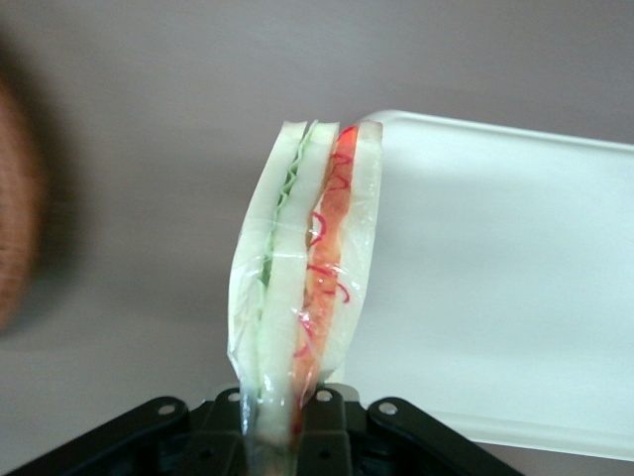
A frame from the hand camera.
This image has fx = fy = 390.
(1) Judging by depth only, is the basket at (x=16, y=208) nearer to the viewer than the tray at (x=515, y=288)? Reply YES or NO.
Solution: YES
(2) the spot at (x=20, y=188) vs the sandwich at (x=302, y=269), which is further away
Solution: the spot at (x=20, y=188)
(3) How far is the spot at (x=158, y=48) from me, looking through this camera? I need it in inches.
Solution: 10 in
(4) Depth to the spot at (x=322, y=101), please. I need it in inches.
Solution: 10 in
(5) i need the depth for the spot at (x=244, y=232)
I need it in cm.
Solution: 13 cm
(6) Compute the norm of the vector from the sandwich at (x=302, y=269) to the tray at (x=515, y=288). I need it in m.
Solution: 0.24 m
